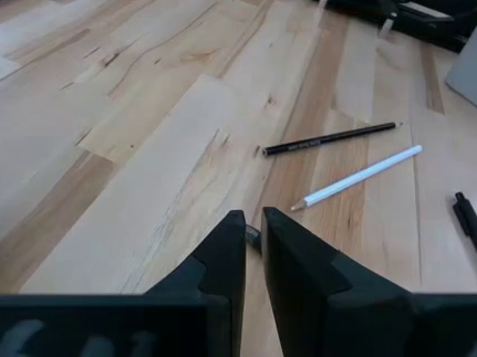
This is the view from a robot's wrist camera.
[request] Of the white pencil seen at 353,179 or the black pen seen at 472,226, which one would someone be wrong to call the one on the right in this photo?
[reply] the white pencil
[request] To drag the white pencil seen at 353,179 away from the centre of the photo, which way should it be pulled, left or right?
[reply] right
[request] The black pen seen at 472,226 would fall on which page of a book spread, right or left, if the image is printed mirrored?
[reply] left
